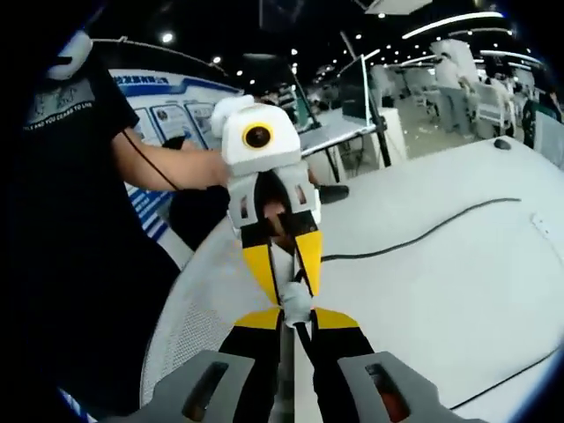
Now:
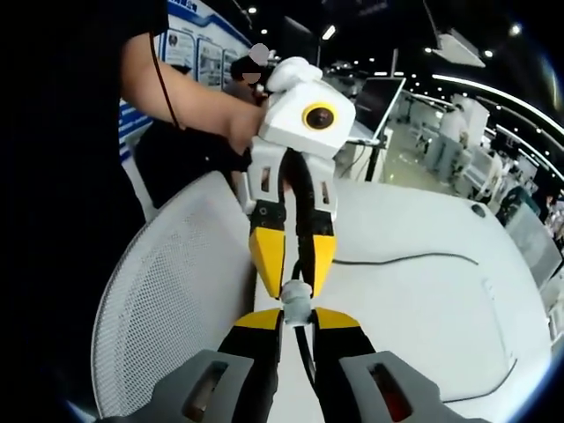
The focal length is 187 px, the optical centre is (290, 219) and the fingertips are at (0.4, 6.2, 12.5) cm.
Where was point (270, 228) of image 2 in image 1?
[254, 246]
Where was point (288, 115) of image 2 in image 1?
[235, 149]
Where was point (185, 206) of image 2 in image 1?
[210, 250]
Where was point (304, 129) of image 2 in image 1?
[253, 153]
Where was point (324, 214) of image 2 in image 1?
[304, 214]
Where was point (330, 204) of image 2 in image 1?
[307, 203]
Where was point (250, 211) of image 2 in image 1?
[240, 238]
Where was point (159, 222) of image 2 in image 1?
[191, 268]
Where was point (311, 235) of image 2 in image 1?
[295, 238]
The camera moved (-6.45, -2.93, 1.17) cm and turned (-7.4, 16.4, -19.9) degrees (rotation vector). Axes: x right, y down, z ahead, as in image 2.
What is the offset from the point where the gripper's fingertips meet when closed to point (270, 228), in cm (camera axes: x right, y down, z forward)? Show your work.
Match in image 1: (254, 246)
Lens distortion: small
Corrected for the turn = (254, 246) rotated by (7.4, -16.4, 19.9) degrees = (191, 198)
Shift in x = 191 - 270 = -79 px
Pixels from centre = 191 - 290 = -99 px
Depth = (focal length * move right - pixels from centre * move ahead) / shift = (187 * (-6.45) - (-99) * 1.17) / (-79) = (-1206.15 - (-115.83)) / (-79) = -1090.32 / (-79) = 13.8 cm
Right of the camera = (x - centre x) * depth / focal length = (270 - 290) * 13.8 / 187 = -1.5 cm
Down from the camera = (y - centre y) * depth / focal length = (228 - 219) * 13.8 / 187 = 0.7 cm
From the fingertips = (right, down, depth) - fingertips = (-1.5, 0.7, 13.8) - (0.4, 6.2, 12.5) = (-1.9, -5.5, 1.3) cm
If I closed now, would that point be between the fingertips? no
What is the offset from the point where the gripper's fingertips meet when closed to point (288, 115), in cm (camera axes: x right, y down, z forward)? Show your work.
Match in image 1: (235, 149)
Lens distortion: large, but it mostly cancels out here
Corrected for the turn = (235, 149) rotated by (7.4, -16.4, 19.9) degrees = (203, 81)
Shift in x = 203 - 288 = -85 px
Pixels from centre = 203 - 290 = -87 px
Depth = (focal length * move right - pixels from centre * move ahead) / shift = (187 * (-6.45) - (-87) * 1.17) / (-85) = (-1206.15 - (-101.79)) / (-85) = -1104.36 / (-85) = 13.0 cm
Right of the camera: about -0.1 cm
Down from the camera: about -8.1 cm
From the fingertips = (right, down, depth) - fingertips = (-0.1, -8.1, 13.0) - (0.4, 6.2, 12.5) = (-0.5, -14.3, 0.5) cm
If I closed now, would that point be between the fingertips? no
